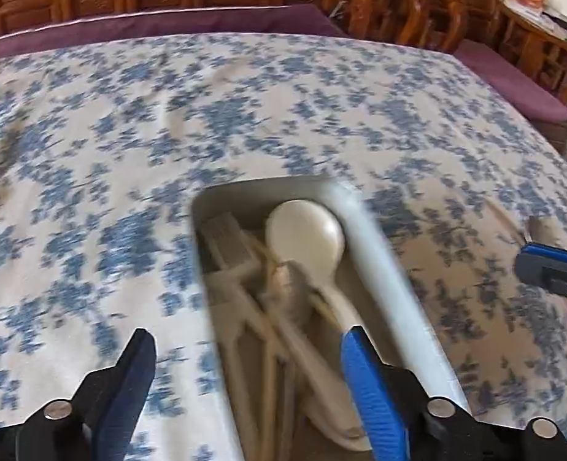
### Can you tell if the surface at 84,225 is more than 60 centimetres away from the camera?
No

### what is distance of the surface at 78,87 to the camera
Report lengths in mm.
425 millimetres

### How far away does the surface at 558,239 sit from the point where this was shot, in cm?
36.7 centimetres

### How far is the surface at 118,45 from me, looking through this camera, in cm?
52.7 centimetres

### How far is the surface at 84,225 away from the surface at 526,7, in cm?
196.8 centimetres

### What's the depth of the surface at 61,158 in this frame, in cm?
32.8 centimetres

